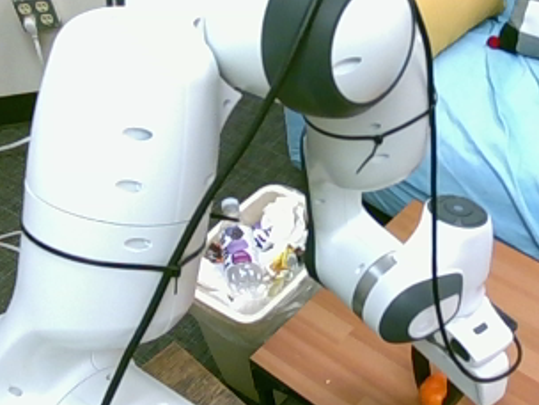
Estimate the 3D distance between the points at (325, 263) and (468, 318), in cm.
18.9
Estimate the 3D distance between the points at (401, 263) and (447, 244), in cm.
5.4
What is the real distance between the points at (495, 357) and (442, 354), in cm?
8.5
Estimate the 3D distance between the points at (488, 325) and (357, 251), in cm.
19.2
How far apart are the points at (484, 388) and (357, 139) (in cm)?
41.1
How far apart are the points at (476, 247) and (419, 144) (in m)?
0.24
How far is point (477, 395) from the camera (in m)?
0.86
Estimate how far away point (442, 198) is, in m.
0.78
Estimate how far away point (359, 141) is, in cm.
55.7
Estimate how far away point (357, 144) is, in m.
0.56
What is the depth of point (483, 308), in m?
0.85
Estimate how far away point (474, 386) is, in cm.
86.5
